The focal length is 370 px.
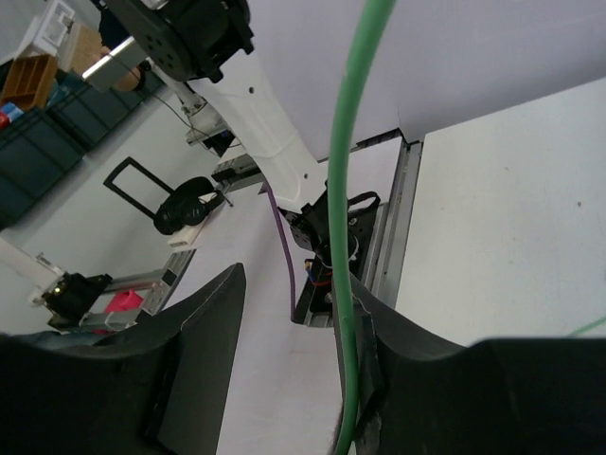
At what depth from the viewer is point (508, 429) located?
31mm

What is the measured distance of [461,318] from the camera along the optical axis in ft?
1.349

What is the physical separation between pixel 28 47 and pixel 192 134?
1568mm

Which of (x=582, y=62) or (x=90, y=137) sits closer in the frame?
(x=582, y=62)

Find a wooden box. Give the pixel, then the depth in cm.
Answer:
(28, 81), 217.8 cm

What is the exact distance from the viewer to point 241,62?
0.361m

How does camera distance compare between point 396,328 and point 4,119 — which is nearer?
point 396,328

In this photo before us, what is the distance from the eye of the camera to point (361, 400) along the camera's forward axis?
81 millimetres

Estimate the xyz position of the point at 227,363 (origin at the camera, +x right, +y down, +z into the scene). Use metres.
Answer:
(-0.024, 0.042, 0.118)

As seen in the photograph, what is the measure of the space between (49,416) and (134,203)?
6.204 ft

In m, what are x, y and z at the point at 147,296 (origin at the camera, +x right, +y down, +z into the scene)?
(-0.358, 0.145, 0.848)

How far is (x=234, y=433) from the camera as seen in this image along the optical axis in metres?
0.474

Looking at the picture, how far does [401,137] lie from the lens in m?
0.735

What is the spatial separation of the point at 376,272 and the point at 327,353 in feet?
0.443

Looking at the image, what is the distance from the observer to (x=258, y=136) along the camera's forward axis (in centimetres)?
40.3

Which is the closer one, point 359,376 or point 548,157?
point 359,376

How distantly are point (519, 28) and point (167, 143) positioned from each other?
261.1 cm

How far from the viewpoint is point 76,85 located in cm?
230.8
